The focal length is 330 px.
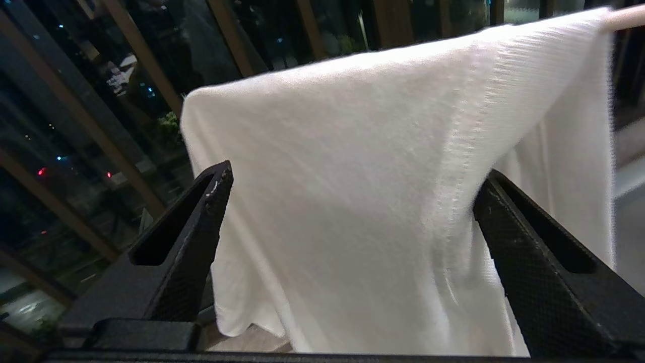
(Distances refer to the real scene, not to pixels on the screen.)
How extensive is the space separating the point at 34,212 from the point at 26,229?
4.0cm

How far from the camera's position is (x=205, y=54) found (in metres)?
0.559

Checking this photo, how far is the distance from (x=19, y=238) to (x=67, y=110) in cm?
26.4

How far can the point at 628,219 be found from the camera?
1.055 meters

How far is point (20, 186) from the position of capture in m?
0.559

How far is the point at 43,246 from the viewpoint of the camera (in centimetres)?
61.6

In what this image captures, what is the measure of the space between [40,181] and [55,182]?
0.021 m

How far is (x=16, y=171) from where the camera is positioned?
0.545 metres

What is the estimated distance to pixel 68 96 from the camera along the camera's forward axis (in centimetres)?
52.3

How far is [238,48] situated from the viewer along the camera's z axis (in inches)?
22.28

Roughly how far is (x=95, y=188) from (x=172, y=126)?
18.3cm

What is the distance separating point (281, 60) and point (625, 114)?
1074 millimetres

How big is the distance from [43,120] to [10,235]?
23.0 centimetres

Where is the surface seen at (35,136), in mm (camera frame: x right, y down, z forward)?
(-474, -81, 534)

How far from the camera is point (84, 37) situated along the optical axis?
19.68 inches

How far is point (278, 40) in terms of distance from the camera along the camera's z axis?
0.588 metres

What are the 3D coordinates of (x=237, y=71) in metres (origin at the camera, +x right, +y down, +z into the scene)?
(-0.156, -0.207, 0.592)

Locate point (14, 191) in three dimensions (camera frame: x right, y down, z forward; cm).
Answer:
(-53.1, 0.9, 55.8)
